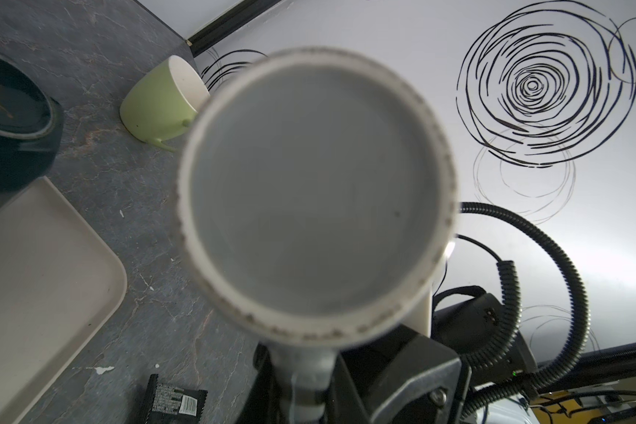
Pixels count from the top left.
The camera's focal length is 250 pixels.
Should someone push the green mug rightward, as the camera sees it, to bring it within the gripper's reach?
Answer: Yes.
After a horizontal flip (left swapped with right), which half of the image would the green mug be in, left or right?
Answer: Right.
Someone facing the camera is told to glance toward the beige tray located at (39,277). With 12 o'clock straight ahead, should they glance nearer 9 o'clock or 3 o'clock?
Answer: 3 o'clock.
